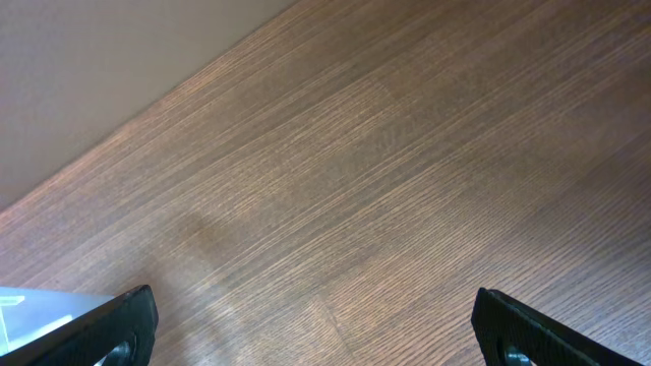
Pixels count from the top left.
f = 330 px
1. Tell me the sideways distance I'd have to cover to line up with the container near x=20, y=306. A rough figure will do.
309 millimeters to the left
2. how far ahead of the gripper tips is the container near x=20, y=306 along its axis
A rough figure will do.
177 millimeters
